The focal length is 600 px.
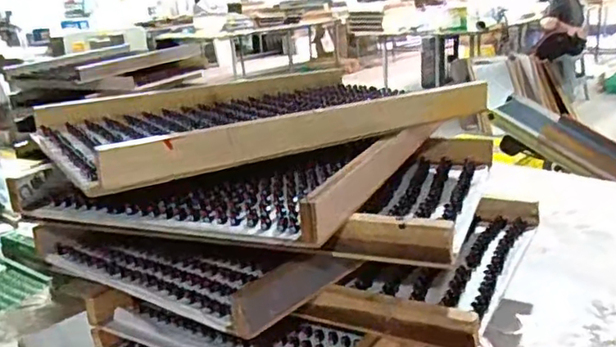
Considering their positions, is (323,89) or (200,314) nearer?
(200,314)

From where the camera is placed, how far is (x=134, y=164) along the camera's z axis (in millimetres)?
646

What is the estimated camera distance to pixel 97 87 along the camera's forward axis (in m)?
1.906

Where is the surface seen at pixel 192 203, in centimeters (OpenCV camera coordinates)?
(-13.1, 3.4, 68.0)

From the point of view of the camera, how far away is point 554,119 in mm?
2360

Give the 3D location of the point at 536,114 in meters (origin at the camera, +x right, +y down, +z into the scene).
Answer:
(0.919, -0.235, 2.422)

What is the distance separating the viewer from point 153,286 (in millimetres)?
691

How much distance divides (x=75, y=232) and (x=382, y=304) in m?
0.448

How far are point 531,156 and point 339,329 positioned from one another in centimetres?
190.2

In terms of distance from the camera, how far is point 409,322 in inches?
25.11

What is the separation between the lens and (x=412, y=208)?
2.482 feet

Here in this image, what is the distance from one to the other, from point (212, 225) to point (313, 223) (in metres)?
0.124

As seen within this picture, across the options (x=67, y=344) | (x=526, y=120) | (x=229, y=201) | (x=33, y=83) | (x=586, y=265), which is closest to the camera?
(x=229, y=201)

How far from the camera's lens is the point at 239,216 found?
639 mm

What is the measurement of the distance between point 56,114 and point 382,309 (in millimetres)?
649

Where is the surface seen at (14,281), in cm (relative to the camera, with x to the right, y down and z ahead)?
(-119.5, 43.8, 245.4)

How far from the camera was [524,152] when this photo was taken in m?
2.440

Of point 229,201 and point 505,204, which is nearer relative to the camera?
point 229,201

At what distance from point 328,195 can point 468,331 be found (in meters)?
0.195

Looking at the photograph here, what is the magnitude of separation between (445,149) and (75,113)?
0.611m

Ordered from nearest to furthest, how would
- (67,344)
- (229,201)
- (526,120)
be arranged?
1. (229,201)
2. (67,344)
3. (526,120)

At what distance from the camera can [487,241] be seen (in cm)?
84.8

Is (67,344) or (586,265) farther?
(586,265)
